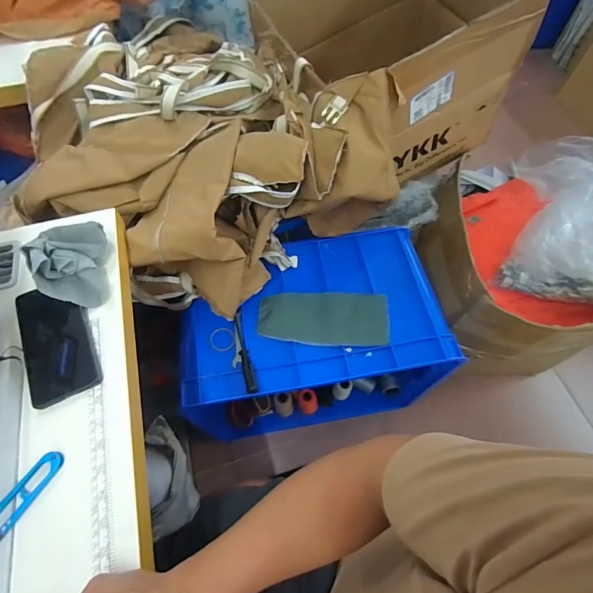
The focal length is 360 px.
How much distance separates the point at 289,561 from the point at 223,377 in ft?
1.351

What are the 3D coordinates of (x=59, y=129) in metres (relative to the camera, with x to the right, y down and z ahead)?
(-0.476, -0.335, 0.717)

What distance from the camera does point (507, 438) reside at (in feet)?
4.347

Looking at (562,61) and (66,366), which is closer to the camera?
(66,366)

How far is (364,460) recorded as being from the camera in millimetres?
343

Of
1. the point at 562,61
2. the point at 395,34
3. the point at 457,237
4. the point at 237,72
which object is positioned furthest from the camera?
the point at 562,61

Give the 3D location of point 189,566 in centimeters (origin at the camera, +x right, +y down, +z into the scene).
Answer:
(-10.0, 25.1, 33.2)

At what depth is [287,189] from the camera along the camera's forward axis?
24.42 inches

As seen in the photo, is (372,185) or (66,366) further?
(372,185)

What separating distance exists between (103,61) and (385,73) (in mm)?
549

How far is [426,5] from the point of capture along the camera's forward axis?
981 millimetres

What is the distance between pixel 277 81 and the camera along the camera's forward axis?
784 millimetres

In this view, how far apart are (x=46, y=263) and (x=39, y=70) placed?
49.0cm

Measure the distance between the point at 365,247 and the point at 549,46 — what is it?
2155mm

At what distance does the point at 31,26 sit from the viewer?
2.656ft

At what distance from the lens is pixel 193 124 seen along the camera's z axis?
66.6 centimetres

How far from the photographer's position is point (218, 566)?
1.036 feet

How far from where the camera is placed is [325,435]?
3.602 feet

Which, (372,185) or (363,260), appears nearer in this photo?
(372,185)

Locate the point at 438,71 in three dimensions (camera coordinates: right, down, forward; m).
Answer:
(0.279, -0.442, 0.700)

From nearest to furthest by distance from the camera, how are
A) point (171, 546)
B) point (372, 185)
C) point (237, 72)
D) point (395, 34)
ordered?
point (171, 546) → point (372, 185) → point (237, 72) → point (395, 34)

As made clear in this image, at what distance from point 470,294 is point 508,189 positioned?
45.3cm

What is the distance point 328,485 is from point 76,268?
40.8 centimetres
